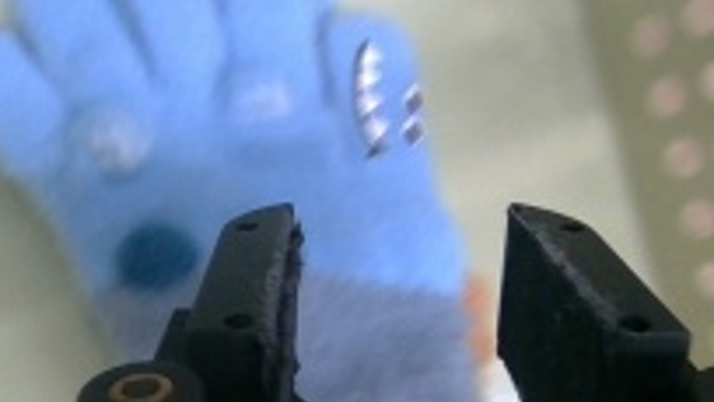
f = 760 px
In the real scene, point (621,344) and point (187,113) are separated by 9.3 centimeters, point to point.
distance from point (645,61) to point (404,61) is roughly 6.4 centimeters
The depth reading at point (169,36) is 14.4 centimeters.
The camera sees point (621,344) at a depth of 7.3 centimeters.
